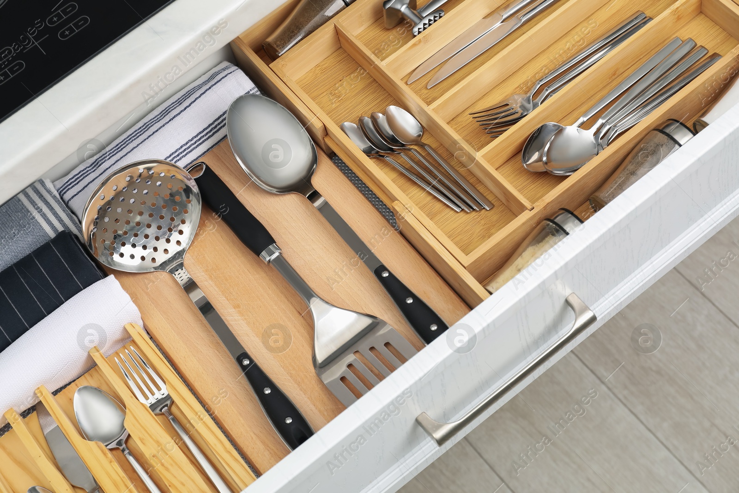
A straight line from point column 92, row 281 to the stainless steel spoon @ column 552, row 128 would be 47.3 cm long.
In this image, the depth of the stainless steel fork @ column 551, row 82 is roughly 96.6 cm.
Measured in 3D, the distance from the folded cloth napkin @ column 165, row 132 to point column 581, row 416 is 67.2 cm.
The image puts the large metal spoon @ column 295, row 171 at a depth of 92.4 cm.
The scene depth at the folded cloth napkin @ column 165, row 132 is 93.0 cm.
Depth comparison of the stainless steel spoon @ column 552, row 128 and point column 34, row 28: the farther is the stainless steel spoon @ column 552, row 128.
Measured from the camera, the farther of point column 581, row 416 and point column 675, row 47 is point column 581, row 416.
